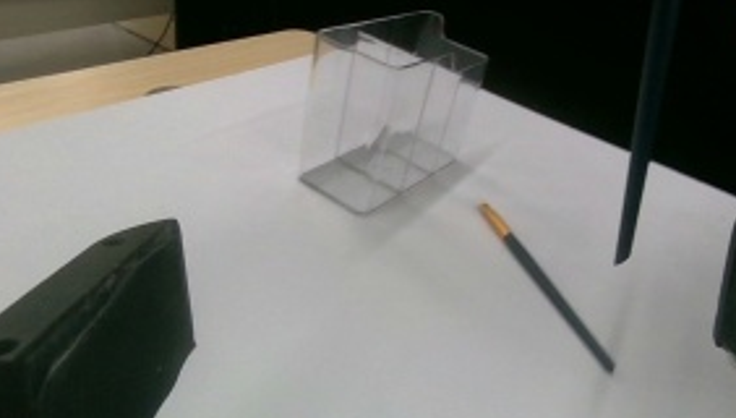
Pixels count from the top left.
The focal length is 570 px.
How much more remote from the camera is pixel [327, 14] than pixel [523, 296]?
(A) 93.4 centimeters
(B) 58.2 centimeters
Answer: (A)
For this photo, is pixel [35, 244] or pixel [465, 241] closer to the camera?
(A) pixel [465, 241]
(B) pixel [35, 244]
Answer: (B)
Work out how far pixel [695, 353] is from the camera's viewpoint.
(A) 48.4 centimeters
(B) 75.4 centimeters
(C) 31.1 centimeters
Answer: (C)
